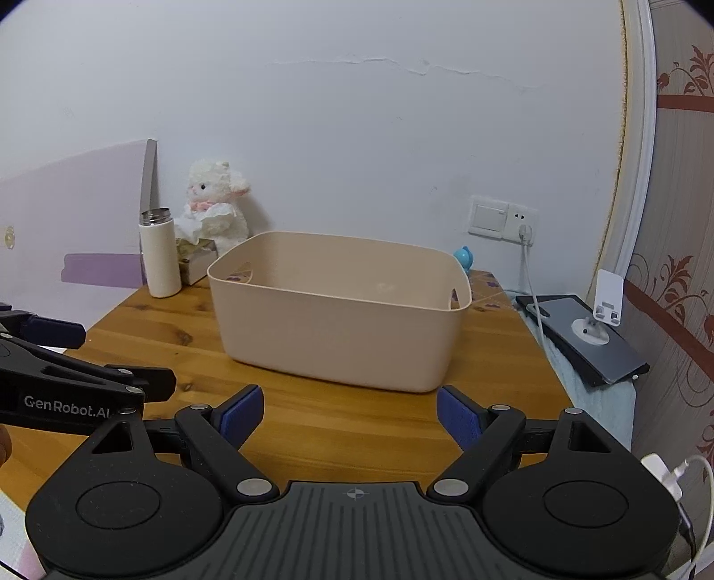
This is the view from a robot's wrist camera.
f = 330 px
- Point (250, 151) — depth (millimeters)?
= 682
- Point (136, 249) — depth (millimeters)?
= 703
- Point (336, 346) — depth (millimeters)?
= 344
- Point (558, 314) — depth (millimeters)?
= 672
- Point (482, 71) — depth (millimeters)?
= 552
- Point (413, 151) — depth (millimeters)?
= 664
